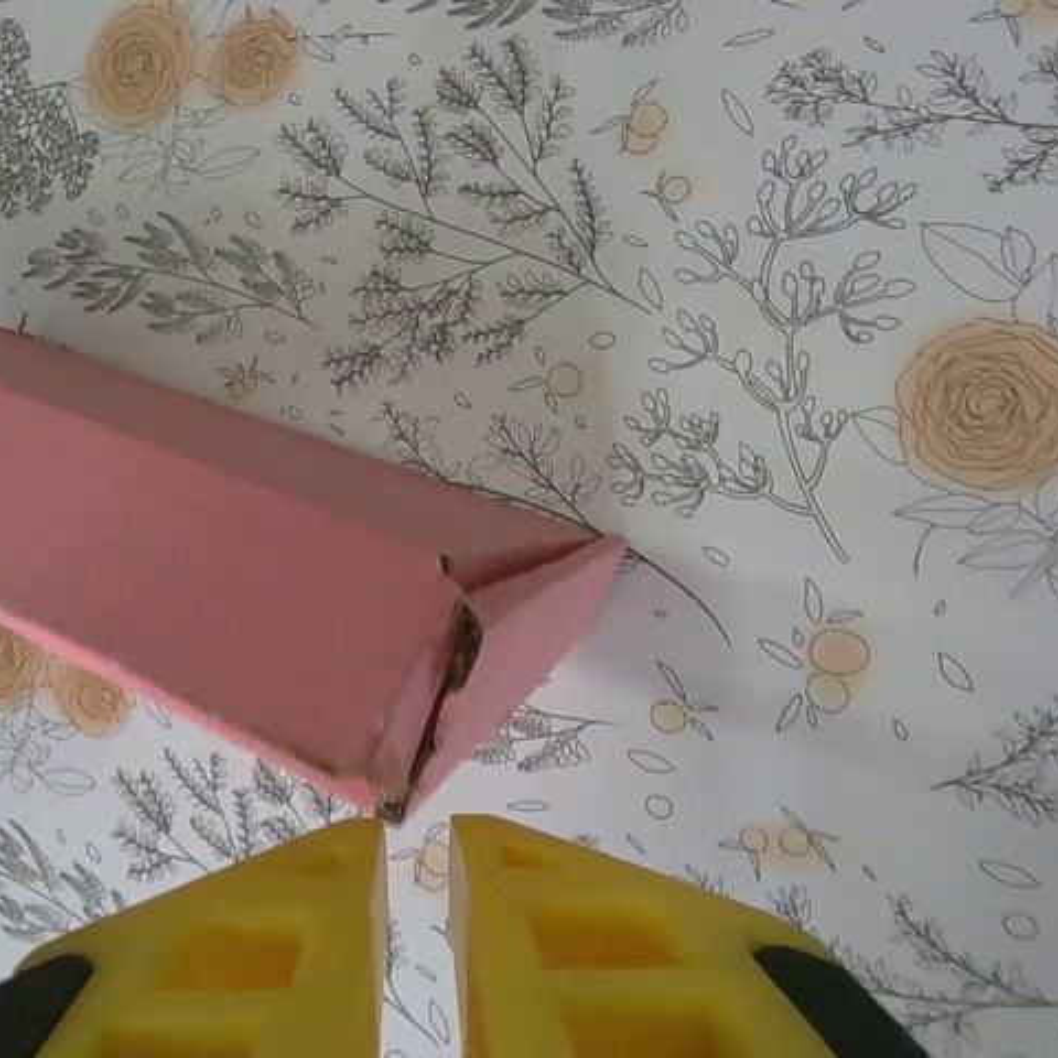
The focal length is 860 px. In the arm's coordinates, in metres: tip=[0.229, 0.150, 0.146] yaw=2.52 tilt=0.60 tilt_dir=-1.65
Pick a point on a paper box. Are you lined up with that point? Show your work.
Paper box: at (329, 605)
Going straight down, the gripper lands at: (588, 696)
Gap right in the picture ≈ -0.010 m
Gap up in the picture ≈ 0.028 m
Picture right, in the arm's axes = (cos(yaw), sin(yaw)) = (cos(2.52), sin(2.52)) = (-0.813, 0.582)
Picture up, in the arm's axes = (-sin(yaw), cos(yaw)) = (-0.582, -0.813)
Move = gap right × picture right + gap up × picture up = -0.010 × (-0.813, 0.582) + 0.028 × (-0.582, -0.813) = (-0.008, -0.029) m
New position = tip + move = (0.229, 0.150) + (-0.008, -0.029) = (0.221, 0.121) m
Length of the move = √((-0.008)² + (-0.029)²) = 0.030 m
Lined up (within 0.02 m)? 0.030 ≥ 0.02, so no
